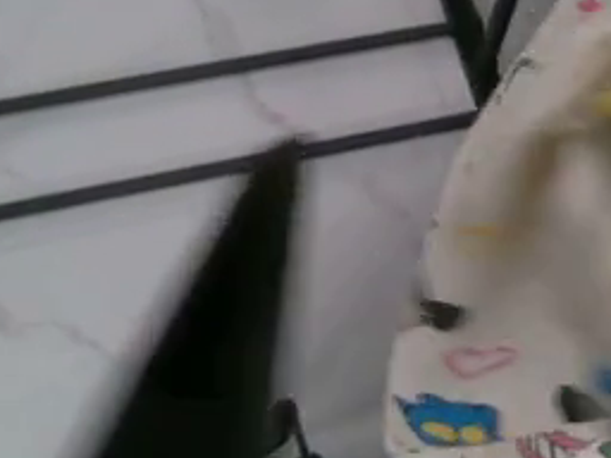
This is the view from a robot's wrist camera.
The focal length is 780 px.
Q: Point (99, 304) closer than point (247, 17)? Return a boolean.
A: True
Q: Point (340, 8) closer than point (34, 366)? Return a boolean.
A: False
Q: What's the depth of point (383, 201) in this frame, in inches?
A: 37.3in.
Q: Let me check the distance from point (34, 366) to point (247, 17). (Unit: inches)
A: 20.0in.
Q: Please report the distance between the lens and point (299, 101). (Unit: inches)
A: 39.3in.
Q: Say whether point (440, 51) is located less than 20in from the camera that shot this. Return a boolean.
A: False
